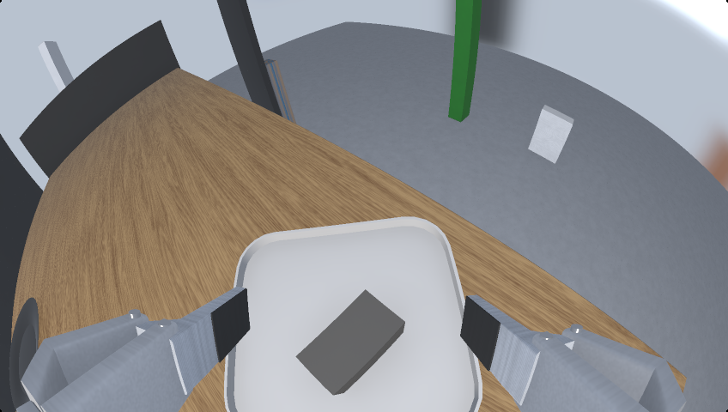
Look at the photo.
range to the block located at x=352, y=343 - 14.0 cm
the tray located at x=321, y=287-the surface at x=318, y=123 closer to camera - the tray located at x=321, y=287
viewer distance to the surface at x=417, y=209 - 24.7 cm
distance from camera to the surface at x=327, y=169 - 29.6 cm
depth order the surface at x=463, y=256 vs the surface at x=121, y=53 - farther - the surface at x=121, y=53
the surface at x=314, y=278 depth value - 20.9 cm
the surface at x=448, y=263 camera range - 20.3 cm
